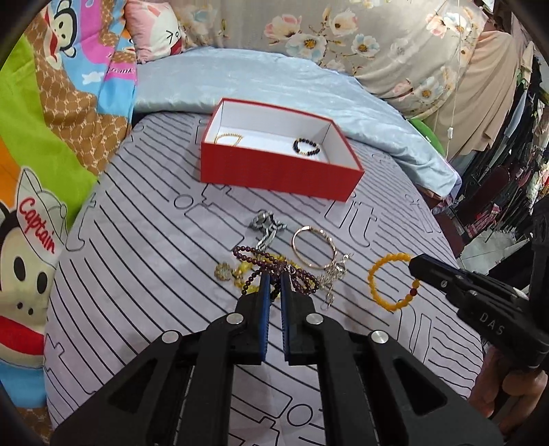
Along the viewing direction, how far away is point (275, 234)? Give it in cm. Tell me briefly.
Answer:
It's roughly 24.9 centimetres from the lens.
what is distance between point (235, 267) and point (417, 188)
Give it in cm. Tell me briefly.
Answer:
About 68.4 centimetres, straight-line.
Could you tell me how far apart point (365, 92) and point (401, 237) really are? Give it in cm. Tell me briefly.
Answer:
I get 106.9 centimetres.
